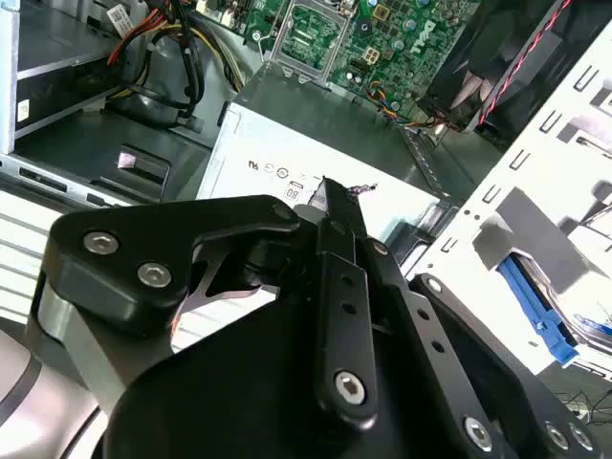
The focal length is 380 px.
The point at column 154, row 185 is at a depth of 227 mm.
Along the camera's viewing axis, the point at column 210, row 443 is 54 mm out.
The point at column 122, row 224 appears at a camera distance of 80 mm.
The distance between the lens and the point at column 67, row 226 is 73 mm.
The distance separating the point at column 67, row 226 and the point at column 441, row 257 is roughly 201 mm.
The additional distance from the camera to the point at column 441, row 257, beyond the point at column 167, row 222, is 139 mm.
